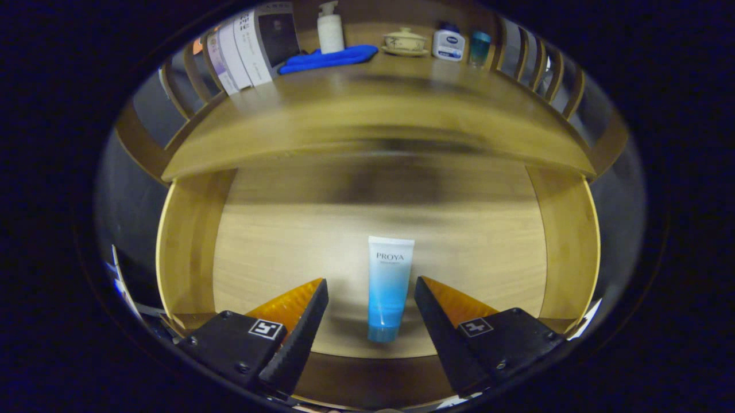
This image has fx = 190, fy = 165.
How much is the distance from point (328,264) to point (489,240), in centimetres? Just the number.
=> 17.3
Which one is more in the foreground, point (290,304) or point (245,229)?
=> point (290,304)
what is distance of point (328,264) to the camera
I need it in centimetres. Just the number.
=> 17.3
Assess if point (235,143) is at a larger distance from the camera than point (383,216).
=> no
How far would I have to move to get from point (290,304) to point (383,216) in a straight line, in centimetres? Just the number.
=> 13.0
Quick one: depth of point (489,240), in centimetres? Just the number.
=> 17.0
